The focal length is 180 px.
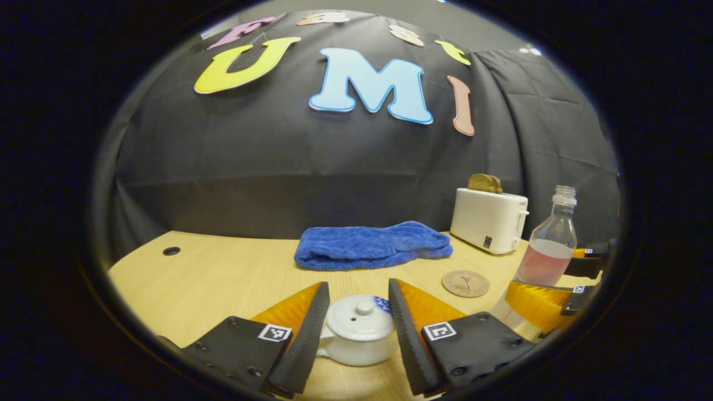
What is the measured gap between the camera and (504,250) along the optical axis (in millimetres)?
325

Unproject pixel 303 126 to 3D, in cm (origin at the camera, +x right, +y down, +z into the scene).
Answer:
(-13.5, -23.2, 40.4)

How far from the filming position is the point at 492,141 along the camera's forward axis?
1.883 feet

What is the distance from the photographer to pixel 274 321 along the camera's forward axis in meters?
0.072

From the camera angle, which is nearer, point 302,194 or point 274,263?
point 274,263

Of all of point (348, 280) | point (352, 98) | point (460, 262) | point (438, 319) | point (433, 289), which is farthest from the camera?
point (352, 98)

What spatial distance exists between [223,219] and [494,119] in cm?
116.6

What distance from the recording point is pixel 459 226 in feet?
1.623

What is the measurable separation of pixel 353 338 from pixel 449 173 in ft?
1.980

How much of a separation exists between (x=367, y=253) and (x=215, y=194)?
432 millimetres

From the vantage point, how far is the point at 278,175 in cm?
41.5

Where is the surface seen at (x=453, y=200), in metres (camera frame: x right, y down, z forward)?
(0.350, -0.018, 0.576)

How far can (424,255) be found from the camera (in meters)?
0.374

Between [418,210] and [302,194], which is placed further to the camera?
[418,210]

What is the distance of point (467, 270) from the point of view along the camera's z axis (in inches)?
11.43

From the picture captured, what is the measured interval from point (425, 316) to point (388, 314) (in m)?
0.050

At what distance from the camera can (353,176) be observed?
0.467 m

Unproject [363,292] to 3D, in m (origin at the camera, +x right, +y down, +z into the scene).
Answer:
(0.011, 0.158, 0.252)

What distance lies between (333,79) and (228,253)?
59.0cm

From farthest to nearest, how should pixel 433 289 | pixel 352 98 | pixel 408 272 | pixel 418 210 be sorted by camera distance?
pixel 418 210 → pixel 352 98 → pixel 408 272 → pixel 433 289

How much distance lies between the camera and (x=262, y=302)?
7.59 inches

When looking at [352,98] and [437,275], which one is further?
[352,98]

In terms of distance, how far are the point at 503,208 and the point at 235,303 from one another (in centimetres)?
56.7
